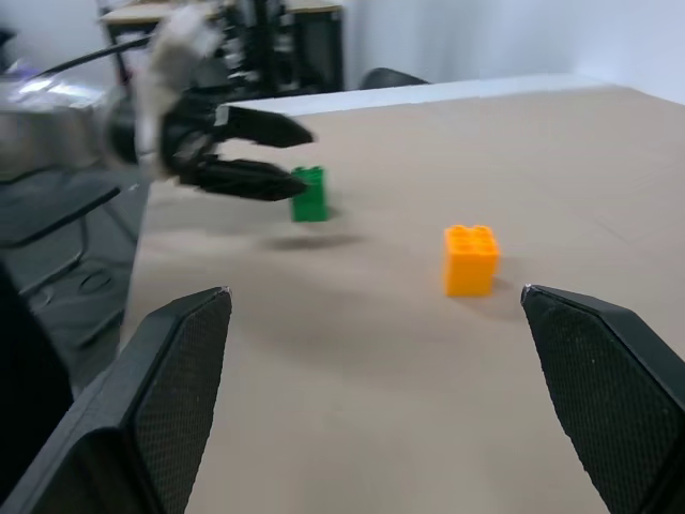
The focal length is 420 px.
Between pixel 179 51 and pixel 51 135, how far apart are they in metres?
0.118

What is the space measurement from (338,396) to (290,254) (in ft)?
0.465

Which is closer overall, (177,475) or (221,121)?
(177,475)

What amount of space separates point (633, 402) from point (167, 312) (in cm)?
7.8

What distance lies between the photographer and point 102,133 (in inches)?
12.34

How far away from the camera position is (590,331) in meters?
0.076

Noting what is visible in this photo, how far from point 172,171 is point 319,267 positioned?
0.123 meters

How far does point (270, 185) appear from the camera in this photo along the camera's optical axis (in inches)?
12.10

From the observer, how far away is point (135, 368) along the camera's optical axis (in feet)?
0.205

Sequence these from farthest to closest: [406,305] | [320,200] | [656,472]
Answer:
[320,200] > [406,305] > [656,472]

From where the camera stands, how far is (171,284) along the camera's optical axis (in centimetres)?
30.8

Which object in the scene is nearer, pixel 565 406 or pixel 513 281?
pixel 565 406

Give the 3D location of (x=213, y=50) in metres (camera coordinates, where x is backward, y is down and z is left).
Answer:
(-0.288, -0.141, 0.086)

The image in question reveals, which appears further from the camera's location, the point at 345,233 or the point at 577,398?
the point at 345,233

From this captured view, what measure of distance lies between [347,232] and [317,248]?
34 millimetres

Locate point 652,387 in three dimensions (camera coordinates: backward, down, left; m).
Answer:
(-0.061, 0.019, -0.046)

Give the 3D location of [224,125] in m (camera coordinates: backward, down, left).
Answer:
(-0.311, -0.097, 0.084)

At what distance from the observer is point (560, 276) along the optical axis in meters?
0.300

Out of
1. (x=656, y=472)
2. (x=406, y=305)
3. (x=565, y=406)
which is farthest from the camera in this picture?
(x=406, y=305)

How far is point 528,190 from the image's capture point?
41.5cm

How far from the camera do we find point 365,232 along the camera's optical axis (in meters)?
0.355

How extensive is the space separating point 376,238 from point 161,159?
17.0cm

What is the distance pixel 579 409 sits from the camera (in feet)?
0.257
